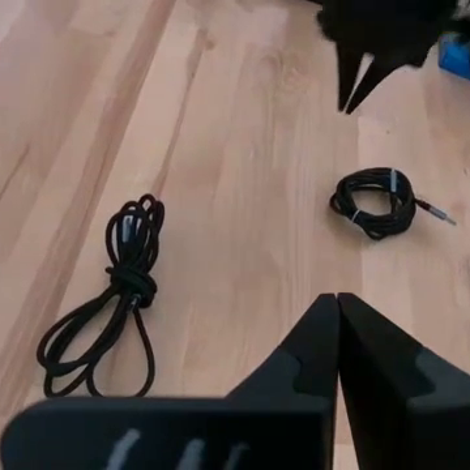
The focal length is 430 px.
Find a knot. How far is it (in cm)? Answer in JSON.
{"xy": [129, 278], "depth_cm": 29.3}
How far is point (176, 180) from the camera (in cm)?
37.8
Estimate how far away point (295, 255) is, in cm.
37.1
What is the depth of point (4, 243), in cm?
31.3
